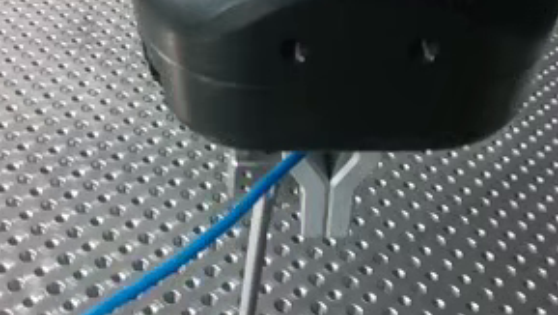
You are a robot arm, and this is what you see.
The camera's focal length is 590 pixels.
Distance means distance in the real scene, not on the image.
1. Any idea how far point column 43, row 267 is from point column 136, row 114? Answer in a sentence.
A string stretched from point column 43, row 267 to point column 136, row 114 would measure 0.147 m.
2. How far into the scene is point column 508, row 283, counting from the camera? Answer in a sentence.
Measured from the camera, point column 508, row 283 is 0.349 m away.
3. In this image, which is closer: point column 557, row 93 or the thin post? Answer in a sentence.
Between point column 557, row 93 and the thin post, the one closer to the camera is the thin post.
